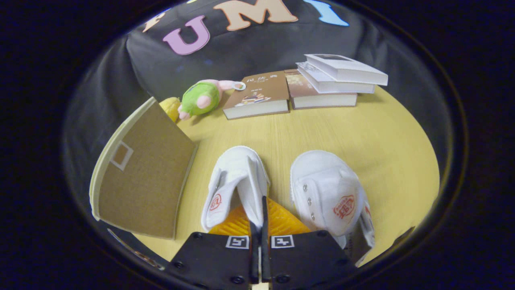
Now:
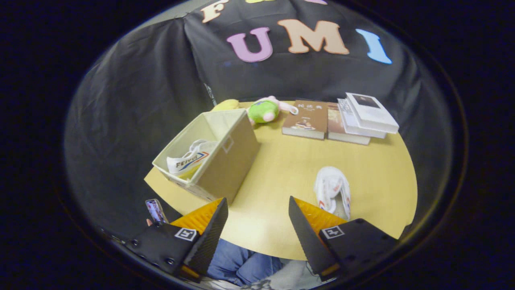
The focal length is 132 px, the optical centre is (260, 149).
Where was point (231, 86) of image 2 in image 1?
[174, 85]
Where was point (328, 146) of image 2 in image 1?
[298, 119]
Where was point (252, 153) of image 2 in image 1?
[183, 158]
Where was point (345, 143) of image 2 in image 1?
[323, 110]
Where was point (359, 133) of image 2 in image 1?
[338, 91]
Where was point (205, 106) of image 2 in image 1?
hidden
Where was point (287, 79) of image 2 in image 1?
[231, 60]
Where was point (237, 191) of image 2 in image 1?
[178, 218]
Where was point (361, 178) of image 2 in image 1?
[369, 157]
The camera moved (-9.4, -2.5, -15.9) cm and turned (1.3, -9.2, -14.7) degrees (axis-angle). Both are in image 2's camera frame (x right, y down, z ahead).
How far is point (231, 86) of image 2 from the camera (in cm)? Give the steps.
In image 1: (174, 85)
Lens distortion: too large to triangulate
Depth by eye ~ 84.0 cm
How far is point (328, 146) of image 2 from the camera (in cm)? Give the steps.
In image 1: (298, 119)
Lens distortion: too large to triangulate
Depth by eye ~ 41.2 cm
